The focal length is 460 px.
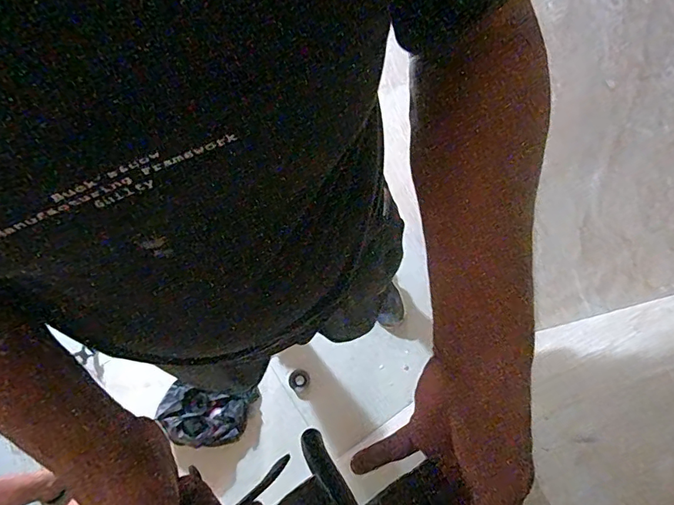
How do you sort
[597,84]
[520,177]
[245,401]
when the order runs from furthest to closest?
[245,401], [597,84], [520,177]

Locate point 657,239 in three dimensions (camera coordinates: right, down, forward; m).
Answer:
(0.400, -0.015, 0.563)

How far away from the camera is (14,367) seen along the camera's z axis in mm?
340

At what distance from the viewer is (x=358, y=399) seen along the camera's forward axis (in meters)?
1.290

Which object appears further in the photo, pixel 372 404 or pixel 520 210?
pixel 372 404

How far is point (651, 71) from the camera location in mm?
444

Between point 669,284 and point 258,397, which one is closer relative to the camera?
point 669,284

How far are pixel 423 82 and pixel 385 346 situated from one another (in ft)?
3.512

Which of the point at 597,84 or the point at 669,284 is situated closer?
the point at 597,84

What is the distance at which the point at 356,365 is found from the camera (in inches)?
52.33

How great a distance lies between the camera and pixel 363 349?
1.341 metres

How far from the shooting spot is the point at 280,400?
51.81 inches

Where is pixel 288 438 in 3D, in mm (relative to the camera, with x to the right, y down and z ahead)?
(-134, 519, 1282)

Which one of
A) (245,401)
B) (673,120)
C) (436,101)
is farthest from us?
(245,401)

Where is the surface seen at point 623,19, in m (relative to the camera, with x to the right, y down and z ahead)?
(0.279, -0.227, 0.440)

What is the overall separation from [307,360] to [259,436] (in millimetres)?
244

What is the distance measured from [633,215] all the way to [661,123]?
5.82 inches

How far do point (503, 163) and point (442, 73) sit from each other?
0.082 meters

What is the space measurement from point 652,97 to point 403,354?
975 mm

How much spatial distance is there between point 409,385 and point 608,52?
3.283ft

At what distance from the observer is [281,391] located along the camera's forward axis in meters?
1.321

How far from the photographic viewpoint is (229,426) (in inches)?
49.23

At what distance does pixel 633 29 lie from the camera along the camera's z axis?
0.437 metres
